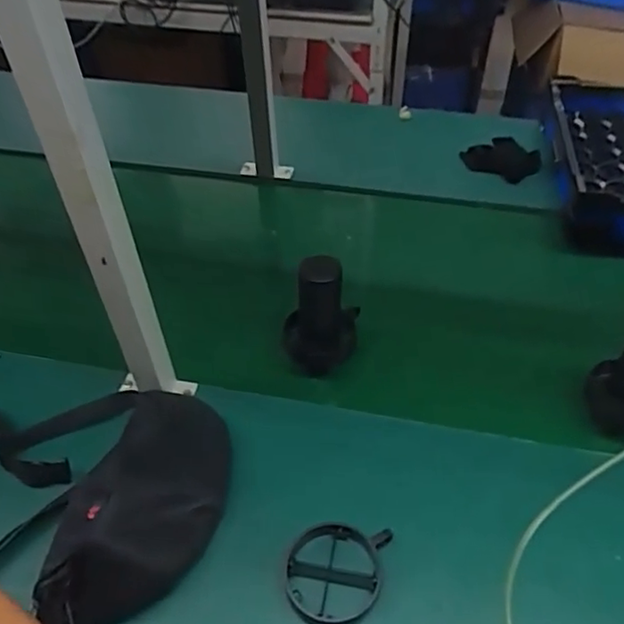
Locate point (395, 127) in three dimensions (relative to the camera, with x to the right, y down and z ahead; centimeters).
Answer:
(19.0, -42.0, 134.1)

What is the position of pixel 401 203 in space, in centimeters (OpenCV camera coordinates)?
(17.0, -20.5, 111.5)

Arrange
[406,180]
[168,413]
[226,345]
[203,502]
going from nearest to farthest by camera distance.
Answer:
[203,502] → [168,413] → [226,345] → [406,180]

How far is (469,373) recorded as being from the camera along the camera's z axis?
826 mm

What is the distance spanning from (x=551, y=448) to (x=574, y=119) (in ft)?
2.73

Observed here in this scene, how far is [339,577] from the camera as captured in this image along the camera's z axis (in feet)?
2.00

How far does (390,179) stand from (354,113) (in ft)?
0.58

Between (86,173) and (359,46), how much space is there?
1484 mm

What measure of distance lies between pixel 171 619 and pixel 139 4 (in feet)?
5.99

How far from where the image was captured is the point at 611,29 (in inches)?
90.30

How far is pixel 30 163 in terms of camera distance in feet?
4.47

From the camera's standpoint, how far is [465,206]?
1.09 meters

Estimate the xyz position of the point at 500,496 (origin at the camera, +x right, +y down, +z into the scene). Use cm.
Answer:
(21.6, 21.2, 67.1)

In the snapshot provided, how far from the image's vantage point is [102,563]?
1.945ft

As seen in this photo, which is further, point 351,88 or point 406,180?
point 351,88

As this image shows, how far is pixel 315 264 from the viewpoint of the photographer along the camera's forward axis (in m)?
0.73

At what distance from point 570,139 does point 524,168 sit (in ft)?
0.45

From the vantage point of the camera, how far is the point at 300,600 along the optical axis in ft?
1.94

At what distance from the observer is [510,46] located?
2.60 metres

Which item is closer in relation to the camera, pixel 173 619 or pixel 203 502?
pixel 173 619

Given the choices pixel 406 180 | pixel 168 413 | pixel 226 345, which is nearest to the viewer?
pixel 168 413

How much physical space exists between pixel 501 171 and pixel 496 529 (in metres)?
0.77
